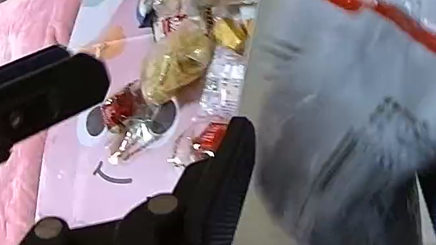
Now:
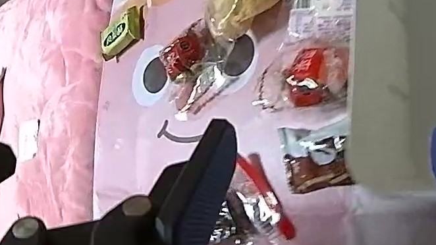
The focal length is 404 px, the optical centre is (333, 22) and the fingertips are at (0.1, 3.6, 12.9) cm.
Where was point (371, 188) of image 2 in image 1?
out of view
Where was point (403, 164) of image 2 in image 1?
[274, 231]
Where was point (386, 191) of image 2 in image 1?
out of view
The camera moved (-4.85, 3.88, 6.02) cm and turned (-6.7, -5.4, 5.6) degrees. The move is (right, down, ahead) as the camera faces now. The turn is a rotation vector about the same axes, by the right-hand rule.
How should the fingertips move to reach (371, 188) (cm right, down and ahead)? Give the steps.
In image 1: out of view, so can't triangulate
Depth by eye ≈ 18.8 cm
Right of the camera ≈ 1.9 cm
Down from the camera ≈ 8.2 cm
From the fingertips = (right, down, depth) - fingertips = (1.9, 8.2, 18.8) - (0.1, 3.6, 12.9) = (1.8, 4.6, 5.9) cm
If I closed now, would that point be between the fingertips? no
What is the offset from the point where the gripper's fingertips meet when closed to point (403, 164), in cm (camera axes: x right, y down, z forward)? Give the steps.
In image 1: (274, 231)
Lens distortion: too large to triangulate
Depth by eye ≈ 25.2 cm
Right of the camera ≈ 4.6 cm
Down from the camera ≈ 9.4 cm
From the fingertips = (right, down, depth) - fingertips = (4.6, 9.4, 25.2) - (0.1, 3.6, 12.9) = (4.5, 5.8, 12.3) cm
If I closed now, would that point be between the fingertips? no
